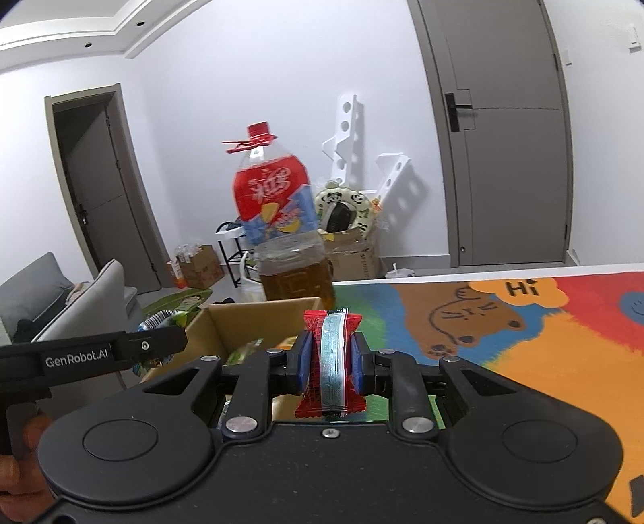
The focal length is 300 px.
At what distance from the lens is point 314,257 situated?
419 mm

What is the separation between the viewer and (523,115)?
4.273 ft

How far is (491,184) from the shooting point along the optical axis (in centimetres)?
156.2

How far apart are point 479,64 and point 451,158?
61.3 cm

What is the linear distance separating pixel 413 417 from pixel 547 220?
2009mm

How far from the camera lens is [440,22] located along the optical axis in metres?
1.200

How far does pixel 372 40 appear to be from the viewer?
4.528 feet

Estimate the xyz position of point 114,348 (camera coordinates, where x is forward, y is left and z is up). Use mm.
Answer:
(111, 102, -39)

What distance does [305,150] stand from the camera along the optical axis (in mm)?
1834

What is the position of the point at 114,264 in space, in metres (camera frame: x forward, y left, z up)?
(0.492, 0.435, 0.003)

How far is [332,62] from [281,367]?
189.0 centimetres

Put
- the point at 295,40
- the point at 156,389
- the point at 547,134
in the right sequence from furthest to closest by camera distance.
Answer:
the point at 295,40
the point at 547,134
the point at 156,389

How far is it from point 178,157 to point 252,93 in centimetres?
87.0

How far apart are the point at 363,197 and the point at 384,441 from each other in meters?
1.545

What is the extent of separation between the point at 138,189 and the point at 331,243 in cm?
183.5

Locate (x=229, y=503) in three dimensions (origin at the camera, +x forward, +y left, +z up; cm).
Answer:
(3.5, 1.6, -3.8)

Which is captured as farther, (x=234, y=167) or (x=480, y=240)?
(x=234, y=167)

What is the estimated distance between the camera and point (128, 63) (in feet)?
6.013

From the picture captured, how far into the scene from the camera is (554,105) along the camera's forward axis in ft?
3.910

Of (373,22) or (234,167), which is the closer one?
(373,22)

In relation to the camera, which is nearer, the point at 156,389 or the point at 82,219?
the point at 156,389

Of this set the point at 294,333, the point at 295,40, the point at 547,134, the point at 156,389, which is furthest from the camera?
the point at 295,40

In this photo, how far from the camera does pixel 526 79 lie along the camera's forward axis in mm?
1192
